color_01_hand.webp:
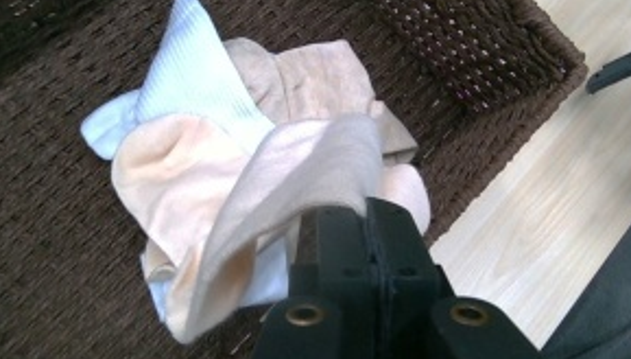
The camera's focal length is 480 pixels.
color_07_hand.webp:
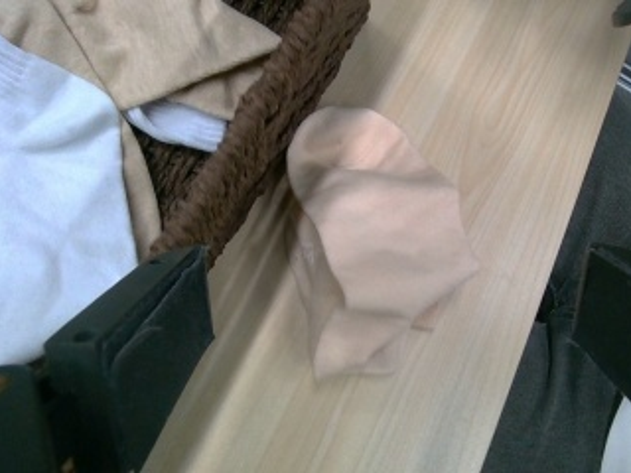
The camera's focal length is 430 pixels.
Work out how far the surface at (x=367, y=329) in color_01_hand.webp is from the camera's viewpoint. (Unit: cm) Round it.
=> 8
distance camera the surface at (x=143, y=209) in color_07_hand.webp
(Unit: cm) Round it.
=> 21
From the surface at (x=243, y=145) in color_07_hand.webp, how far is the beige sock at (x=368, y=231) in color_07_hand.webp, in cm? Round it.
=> 9
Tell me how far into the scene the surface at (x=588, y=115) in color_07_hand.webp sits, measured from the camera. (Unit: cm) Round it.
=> 28
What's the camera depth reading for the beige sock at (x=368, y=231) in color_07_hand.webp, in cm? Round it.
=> 19
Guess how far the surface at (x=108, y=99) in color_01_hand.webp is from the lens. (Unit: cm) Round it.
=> 31
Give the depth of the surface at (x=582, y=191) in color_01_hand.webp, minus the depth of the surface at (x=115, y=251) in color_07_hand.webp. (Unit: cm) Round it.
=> 23
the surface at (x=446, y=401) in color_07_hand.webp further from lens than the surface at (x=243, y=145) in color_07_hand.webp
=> Yep
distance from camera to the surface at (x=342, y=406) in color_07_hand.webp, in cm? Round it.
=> 21
